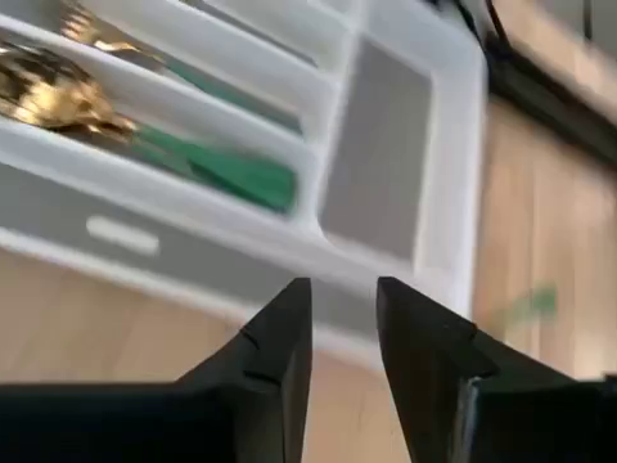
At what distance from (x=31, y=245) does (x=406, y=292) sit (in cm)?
21.4

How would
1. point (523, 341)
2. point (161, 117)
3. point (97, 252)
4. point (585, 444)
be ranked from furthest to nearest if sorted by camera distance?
1. point (523, 341)
2. point (161, 117)
3. point (97, 252)
4. point (585, 444)

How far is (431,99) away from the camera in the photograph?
38.9 cm

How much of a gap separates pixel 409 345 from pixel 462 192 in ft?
0.892

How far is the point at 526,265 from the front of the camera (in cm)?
39.2

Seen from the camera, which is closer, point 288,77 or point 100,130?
point 100,130

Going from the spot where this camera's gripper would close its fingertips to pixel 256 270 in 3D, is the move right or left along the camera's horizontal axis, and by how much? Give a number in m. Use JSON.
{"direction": "left", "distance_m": 0.044}

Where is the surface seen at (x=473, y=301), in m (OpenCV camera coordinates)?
(0.138, 0.059, 0.351)

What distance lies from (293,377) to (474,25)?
1.476 ft

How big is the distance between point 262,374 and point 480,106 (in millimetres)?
354

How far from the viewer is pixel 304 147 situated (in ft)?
0.894

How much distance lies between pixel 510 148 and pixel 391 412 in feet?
0.956

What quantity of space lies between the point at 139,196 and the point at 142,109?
0.059 m

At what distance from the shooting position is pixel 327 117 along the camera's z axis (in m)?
0.298

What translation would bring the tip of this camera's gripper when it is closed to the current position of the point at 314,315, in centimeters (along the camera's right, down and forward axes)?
(-0.6, 3.8, 16.8)

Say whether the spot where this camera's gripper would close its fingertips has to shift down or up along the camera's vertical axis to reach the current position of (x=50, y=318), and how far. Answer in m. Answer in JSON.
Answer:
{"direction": "down", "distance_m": 0.028}

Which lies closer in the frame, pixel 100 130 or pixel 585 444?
pixel 585 444

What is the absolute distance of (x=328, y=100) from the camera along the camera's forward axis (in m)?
0.303

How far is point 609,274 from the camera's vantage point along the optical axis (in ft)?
1.459

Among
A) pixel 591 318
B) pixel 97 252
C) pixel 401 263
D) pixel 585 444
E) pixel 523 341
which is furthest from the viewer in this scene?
pixel 591 318

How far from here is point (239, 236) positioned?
0.267 m

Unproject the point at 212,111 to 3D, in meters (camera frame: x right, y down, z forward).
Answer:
(-0.060, -0.076, 0.263)

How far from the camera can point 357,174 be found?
32.9 cm

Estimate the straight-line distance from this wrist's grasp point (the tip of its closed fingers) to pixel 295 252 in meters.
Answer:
0.169

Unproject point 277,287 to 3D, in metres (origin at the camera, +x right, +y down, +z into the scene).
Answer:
(-0.021, 0.036, 0.274)

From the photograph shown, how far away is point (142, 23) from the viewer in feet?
0.906

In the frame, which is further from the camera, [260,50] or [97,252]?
[260,50]
